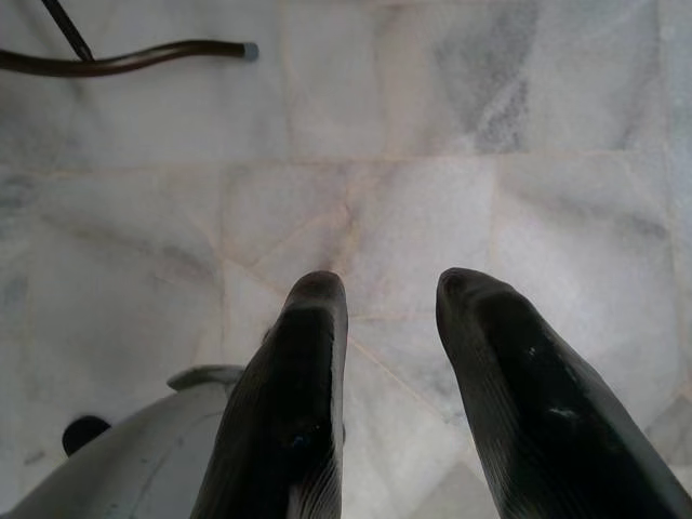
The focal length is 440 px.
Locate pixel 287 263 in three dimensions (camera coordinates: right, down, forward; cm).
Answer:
(-9.0, 1.4, 66.9)

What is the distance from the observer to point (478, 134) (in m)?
0.679

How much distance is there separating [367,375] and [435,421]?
0.392ft

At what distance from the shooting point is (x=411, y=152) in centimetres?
67.9

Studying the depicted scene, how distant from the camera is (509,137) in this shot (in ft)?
2.223

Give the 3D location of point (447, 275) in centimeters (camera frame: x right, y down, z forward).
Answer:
(2.3, 0.5, 9.7)

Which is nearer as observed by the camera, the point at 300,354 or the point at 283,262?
the point at 300,354

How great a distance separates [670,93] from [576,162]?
0.610 ft

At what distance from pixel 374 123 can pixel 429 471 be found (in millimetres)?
533

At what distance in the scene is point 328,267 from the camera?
0.666 m

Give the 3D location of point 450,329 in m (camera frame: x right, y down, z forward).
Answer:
(0.021, 0.015, 0.088)

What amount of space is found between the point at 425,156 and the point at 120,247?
0.501 metres

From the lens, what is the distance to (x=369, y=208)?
2.208 ft

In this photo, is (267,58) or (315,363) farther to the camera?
(267,58)

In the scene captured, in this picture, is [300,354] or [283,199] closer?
[300,354]

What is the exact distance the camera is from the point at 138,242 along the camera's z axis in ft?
2.238

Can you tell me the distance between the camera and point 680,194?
66.3 centimetres

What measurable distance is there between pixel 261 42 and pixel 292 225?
0.308 meters

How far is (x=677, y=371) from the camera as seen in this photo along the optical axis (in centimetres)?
64.1

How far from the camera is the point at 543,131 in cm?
67.7

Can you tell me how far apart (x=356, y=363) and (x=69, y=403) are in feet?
1.459
